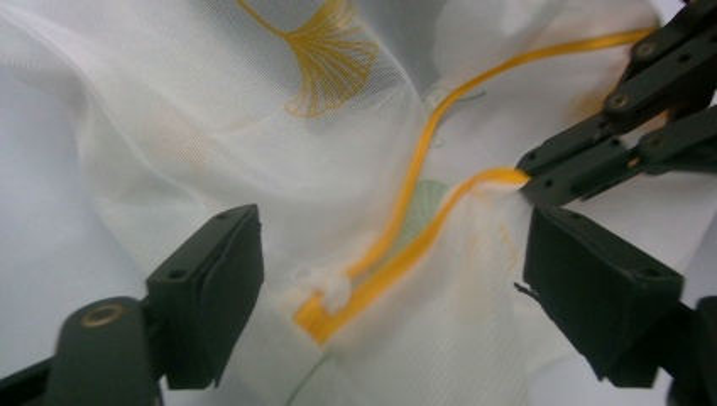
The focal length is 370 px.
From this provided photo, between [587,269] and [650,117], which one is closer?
[587,269]

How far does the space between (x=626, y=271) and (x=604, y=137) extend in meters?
0.10

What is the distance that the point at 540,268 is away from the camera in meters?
0.09

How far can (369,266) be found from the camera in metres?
0.15

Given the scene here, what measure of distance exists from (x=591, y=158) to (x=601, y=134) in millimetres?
11

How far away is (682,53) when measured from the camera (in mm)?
134

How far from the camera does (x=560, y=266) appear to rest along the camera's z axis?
81 millimetres

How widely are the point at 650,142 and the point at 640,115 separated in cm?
1.4

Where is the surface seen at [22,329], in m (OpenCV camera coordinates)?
(-0.106, 0.040, 0.115)

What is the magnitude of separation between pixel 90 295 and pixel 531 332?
0.17 metres

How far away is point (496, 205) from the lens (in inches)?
6.56

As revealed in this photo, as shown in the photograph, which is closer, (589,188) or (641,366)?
(641,366)

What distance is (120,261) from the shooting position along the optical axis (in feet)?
0.39

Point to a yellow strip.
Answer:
(423, 153)

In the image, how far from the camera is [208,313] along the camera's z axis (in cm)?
6.6

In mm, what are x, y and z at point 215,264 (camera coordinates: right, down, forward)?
(-27, 12, 70)

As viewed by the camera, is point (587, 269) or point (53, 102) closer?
point (587, 269)

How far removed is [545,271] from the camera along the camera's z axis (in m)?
0.09
